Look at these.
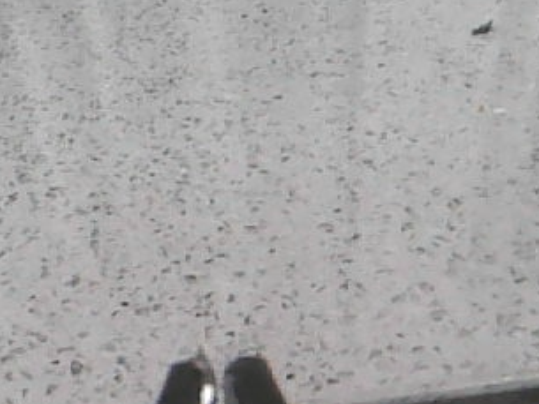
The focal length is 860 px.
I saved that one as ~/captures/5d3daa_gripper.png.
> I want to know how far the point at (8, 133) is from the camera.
Approx. 0.245 meters.
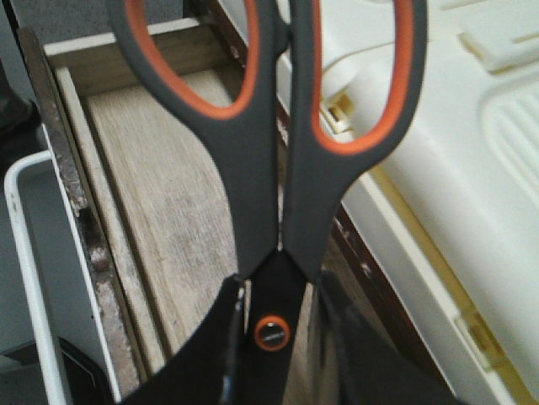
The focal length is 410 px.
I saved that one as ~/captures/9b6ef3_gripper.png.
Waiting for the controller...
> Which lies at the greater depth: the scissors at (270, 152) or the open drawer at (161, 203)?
The open drawer.
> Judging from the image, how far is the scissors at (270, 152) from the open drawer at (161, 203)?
Approx. 0.213 meters.
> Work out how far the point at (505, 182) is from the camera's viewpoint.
Approx. 0.162 meters.
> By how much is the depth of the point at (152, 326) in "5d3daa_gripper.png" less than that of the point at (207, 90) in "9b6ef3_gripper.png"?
0.165 meters.
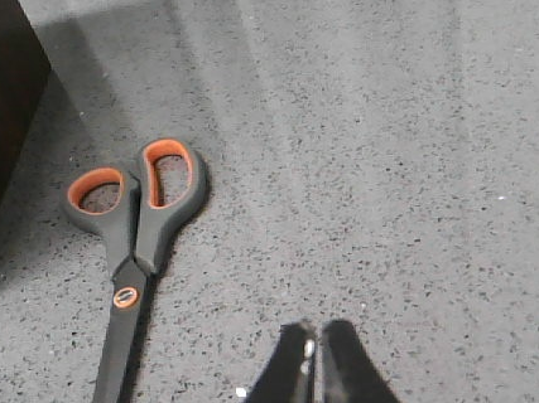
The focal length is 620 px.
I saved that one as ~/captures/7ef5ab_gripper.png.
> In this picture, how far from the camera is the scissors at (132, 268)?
Approx. 0.292 meters.
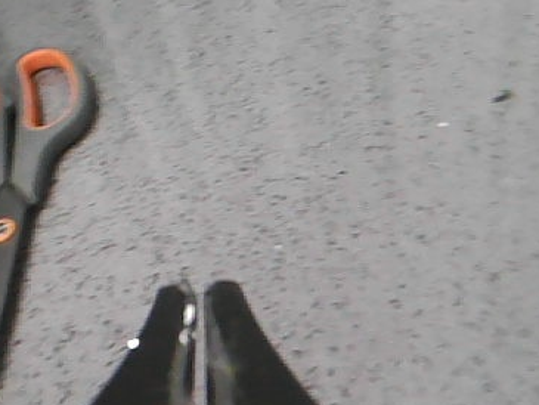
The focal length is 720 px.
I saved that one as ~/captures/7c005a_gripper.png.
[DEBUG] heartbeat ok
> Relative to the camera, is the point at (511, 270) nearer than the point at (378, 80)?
Yes.
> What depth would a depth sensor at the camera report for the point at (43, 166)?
Approx. 0.291 meters.
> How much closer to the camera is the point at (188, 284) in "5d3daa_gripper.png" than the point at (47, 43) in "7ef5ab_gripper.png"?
0.352 meters.
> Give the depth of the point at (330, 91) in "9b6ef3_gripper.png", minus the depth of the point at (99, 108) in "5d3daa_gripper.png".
-0.048 meters.
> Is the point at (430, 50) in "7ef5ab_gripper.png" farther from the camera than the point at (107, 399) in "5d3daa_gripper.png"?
Yes.
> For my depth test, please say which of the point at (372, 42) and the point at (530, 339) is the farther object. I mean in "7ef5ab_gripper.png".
The point at (372, 42).
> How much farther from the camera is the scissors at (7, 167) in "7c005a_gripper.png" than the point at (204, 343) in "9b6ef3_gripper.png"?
0.211 meters.
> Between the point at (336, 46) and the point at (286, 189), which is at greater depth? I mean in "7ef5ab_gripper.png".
The point at (336, 46).
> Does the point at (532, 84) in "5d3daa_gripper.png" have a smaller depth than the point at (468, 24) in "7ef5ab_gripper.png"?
Yes.
